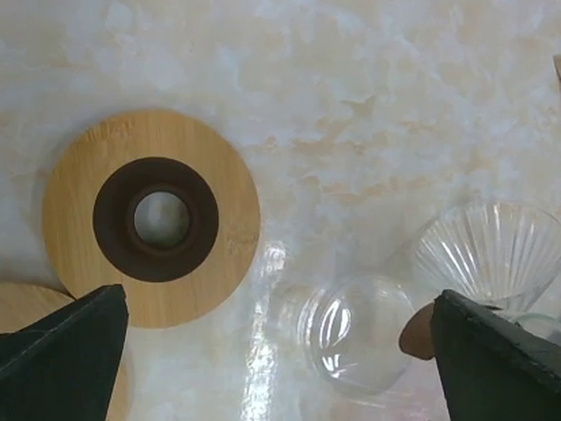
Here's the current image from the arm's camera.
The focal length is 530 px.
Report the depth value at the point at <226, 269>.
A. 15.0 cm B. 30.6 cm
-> B
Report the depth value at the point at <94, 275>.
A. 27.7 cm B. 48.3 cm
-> A
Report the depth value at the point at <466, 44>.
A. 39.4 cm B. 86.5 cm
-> A
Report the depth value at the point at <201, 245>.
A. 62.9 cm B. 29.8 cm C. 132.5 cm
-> B
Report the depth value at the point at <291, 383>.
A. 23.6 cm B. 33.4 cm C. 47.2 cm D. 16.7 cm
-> B
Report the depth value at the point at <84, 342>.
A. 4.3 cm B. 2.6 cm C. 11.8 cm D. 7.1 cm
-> C
